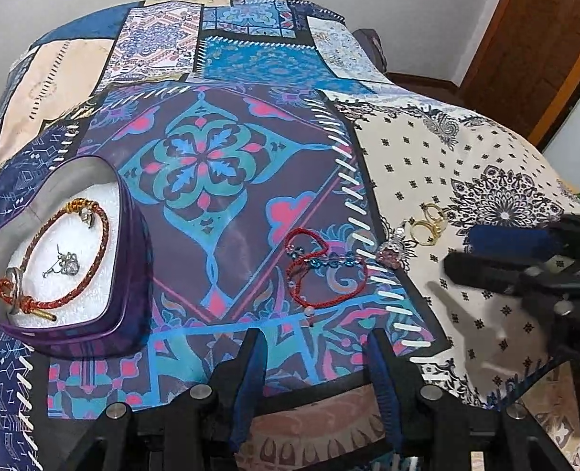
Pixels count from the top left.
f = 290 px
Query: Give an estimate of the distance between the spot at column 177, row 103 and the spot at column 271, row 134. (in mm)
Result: 80
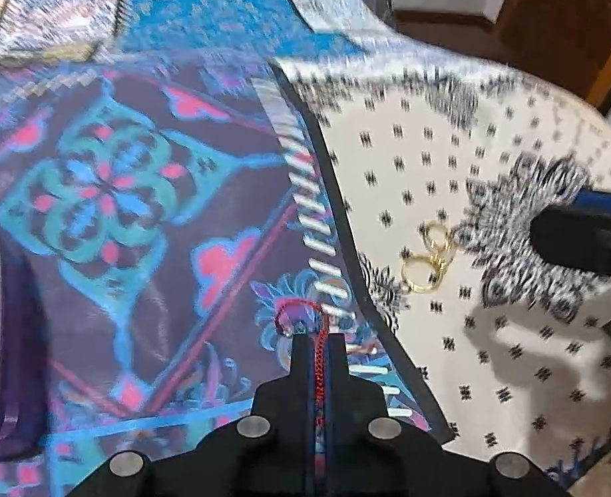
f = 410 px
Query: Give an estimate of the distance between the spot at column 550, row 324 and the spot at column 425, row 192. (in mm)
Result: 95
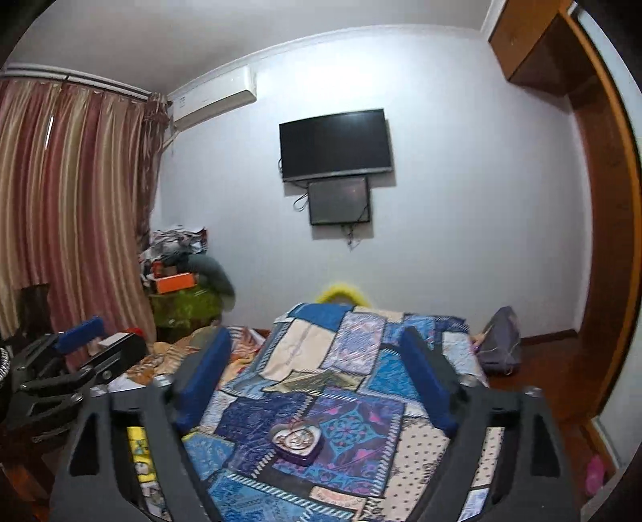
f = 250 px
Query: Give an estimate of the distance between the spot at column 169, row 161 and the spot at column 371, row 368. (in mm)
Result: 2421
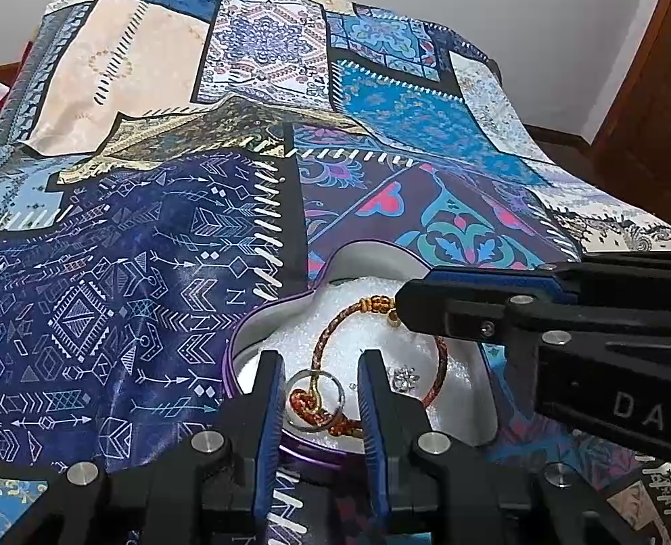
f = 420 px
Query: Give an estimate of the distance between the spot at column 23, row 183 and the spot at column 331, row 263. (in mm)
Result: 218
